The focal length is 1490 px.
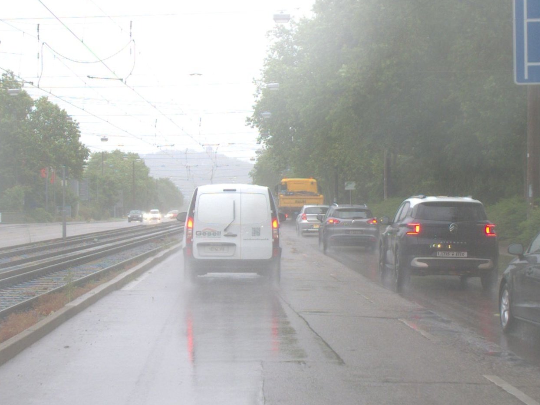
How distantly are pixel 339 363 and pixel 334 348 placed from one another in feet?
5.43

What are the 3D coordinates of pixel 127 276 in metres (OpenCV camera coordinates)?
(-2.71, 1.39, 28.25)

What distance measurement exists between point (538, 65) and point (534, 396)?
28433mm

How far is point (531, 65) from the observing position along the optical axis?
39.2 metres

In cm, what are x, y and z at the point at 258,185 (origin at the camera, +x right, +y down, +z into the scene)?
(-20, -29, 2554)

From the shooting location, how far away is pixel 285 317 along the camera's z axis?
83.3 feet

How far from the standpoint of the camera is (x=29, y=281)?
98.1 ft

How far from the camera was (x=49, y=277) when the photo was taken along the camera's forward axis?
1281 inches

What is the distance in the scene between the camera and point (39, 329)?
17203mm

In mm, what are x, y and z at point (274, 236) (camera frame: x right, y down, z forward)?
(72, 574, 25458)

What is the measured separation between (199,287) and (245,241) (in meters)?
1.12

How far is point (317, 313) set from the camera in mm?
20151

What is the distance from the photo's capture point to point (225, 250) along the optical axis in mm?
25400

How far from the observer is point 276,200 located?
25542mm

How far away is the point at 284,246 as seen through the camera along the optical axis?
1003 inches

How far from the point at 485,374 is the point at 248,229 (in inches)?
488
